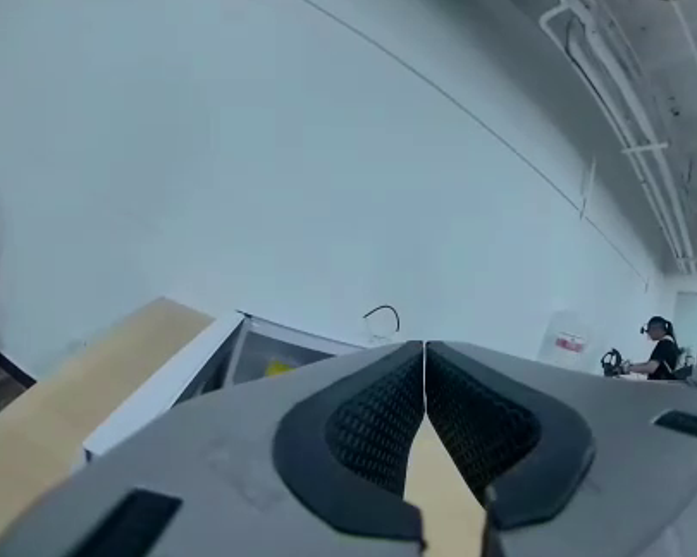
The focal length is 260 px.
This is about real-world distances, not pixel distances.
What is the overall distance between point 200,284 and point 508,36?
2193 mm

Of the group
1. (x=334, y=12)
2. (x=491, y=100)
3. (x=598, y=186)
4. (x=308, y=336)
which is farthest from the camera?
(x=598, y=186)

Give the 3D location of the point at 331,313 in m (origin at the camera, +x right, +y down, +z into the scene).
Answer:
(-0.066, 0.135, 1.036)

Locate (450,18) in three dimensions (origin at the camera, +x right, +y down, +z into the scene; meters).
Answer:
(0.484, -1.428, 0.898)

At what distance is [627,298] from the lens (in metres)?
1.89

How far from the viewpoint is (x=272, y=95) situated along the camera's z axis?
814mm

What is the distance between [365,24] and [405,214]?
90.3cm

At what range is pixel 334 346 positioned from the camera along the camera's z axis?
49.2cm

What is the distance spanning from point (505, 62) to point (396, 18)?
786 mm

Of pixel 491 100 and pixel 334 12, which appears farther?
pixel 491 100

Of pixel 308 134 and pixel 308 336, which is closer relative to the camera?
pixel 308 336

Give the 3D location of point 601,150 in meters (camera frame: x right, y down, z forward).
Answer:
(2.260, -1.066, 1.434)

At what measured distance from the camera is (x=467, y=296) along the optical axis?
121.1cm

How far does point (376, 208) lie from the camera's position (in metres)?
1.00

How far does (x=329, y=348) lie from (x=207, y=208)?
66.5 centimetres

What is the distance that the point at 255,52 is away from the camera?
29.72 inches

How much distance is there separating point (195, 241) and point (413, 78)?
1.13 m

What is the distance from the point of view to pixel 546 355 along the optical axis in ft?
4.86

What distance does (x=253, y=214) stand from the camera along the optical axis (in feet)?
2.92

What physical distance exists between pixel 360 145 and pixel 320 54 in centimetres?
42.3

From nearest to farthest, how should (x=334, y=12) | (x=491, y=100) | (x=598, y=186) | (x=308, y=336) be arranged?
(x=308, y=336) → (x=334, y=12) → (x=491, y=100) → (x=598, y=186)

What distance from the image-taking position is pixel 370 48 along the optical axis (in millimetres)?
856
